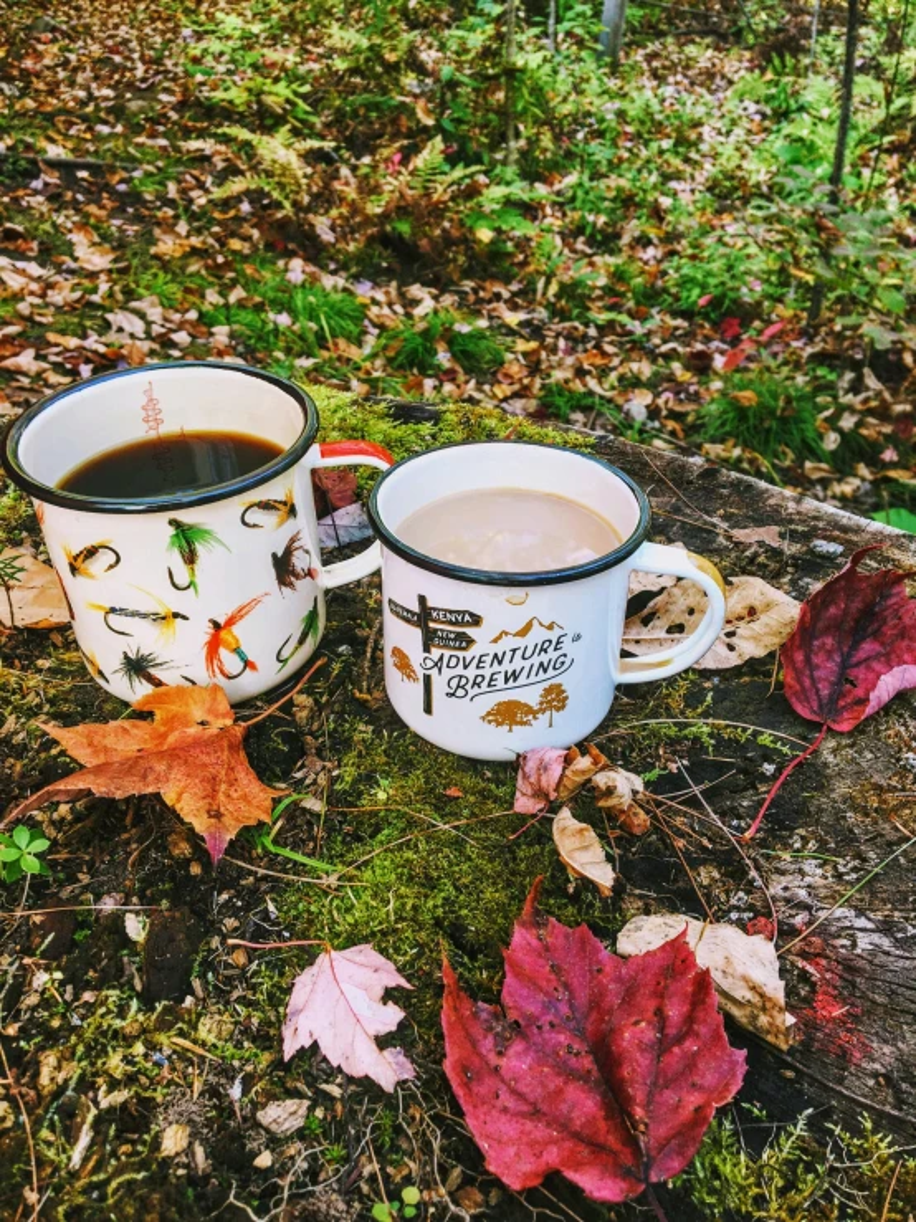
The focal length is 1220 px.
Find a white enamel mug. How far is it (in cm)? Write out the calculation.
Position in the image: (518, 620)
Endpoints: (386, 657), (706, 561)
Size in pixels = √((706 - 386)² + (657 - 561)²) = 334 px
Real size ≈ 10.3 cm
Depth = focal length · real size / size in pixels = 1220 · 10.3 / 334 = 37.6 cm
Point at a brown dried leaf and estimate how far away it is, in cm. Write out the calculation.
Position in the image: (167, 764)
Endpoints: (45, 728), (280, 791)
Size in pixels = √((280 - 45)² + (791 - 728)²) = 243 px
Real size ≈ 7.4 cm
Depth = focal length · real size / size in pixels = 1220 · 7.4 / 243 = 37.2 cm
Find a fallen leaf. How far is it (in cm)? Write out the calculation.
Position in the image: (587, 1062)
Endpoints: (445, 1032), (736, 1088)
Size in pixels = √((736 - 445)² + (1088 - 1032)²) = 296 px
Real size ≈ 7.5 cm
Depth = focal length · real size / size in pixels = 1220 · 7.5 / 296 = 30.9 cm
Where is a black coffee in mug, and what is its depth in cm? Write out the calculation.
Position in the image: (169, 465)
Endpoints: (58, 483), (281, 448)
Size in pixels = √((281 - 58)² + (483 - 448)²) = 226 px
Real size ≈ 7.8 cm
Depth = focal length · real size / size in pixels = 1220 · 7.8 / 226 = 42.1 cm
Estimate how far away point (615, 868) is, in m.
0.369
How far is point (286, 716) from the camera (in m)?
0.419
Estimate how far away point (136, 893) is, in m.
0.361
